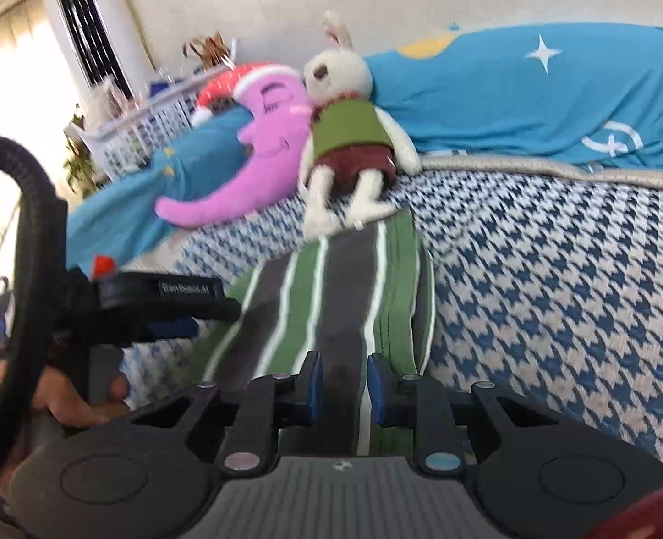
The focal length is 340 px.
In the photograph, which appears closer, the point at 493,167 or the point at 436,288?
the point at 436,288

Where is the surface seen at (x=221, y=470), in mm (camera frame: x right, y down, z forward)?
(-20, 36, 51)

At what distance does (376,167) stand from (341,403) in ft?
1.015

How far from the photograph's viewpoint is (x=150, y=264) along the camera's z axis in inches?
19.65

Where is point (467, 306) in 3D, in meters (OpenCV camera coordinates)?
(0.098, 0.026, 0.231)

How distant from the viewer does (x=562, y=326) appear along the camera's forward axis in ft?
0.584

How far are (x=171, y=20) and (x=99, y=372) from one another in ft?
4.546

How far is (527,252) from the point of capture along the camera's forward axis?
0.244 meters

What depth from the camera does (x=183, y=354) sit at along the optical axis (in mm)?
300

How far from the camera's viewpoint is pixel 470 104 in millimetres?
388

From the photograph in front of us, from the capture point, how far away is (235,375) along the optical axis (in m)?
0.202

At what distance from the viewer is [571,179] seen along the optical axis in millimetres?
298

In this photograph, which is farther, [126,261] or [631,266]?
[126,261]

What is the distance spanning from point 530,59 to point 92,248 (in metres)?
0.688

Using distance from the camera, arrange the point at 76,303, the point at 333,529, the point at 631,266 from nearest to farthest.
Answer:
the point at 333,529
the point at 76,303
the point at 631,266

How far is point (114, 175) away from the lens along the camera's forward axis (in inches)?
23.13

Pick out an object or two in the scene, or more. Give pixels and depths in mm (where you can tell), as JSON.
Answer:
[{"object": "white standing air conditioner", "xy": [89, 31]}, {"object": "white perforated plastic laundry basket", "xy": [151, 132], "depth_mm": 601}]

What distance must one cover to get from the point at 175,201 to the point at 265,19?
0.554 metres
